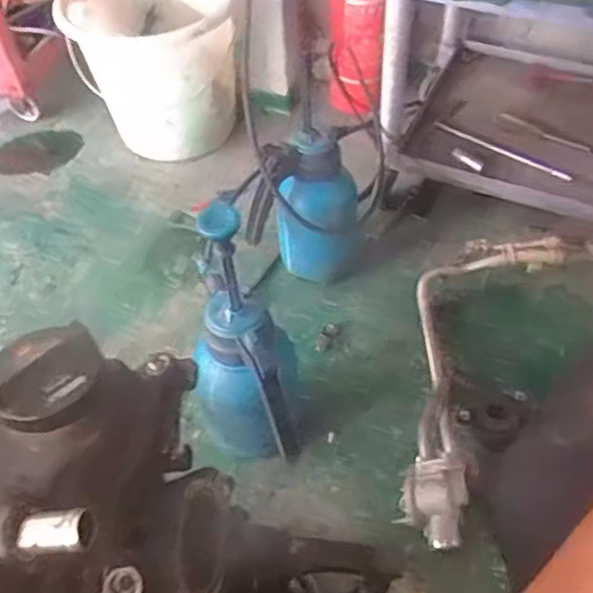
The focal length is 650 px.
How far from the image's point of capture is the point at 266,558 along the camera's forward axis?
513 millimetres

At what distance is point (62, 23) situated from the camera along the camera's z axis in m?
1.13

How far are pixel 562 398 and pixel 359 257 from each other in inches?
16.73

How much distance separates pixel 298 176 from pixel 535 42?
72.1cm

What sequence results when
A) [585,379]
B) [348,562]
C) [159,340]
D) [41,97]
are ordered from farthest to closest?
[41,97], [159,340], [585,379], [348,562]

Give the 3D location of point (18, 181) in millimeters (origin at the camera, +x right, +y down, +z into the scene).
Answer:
(-548, -229, 1306)

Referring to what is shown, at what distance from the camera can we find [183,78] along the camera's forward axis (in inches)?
46.69

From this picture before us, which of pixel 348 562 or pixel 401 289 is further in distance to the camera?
pixel 401 289

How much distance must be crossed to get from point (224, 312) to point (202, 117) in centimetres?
65.8

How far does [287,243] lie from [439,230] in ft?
1.07

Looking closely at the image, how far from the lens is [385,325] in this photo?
107.6 cm

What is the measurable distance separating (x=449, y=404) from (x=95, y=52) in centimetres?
86.4

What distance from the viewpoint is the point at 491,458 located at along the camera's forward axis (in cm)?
89.5

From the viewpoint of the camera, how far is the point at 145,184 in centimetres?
131.5

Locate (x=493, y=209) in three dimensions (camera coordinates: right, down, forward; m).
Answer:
(0.361, -0.160, 1.164)

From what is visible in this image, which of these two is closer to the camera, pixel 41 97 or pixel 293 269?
pixel 293 269

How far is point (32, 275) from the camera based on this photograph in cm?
116.9

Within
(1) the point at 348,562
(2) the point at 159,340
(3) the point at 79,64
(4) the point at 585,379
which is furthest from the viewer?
(3) the point at 79,64

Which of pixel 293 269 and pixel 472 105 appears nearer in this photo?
pixel 293 269

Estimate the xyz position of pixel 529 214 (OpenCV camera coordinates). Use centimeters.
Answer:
(42.7, -15.1, 116.3)

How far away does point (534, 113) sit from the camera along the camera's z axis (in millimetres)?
1222

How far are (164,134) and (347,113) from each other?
0.40m

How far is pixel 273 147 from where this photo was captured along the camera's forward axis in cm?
134.1
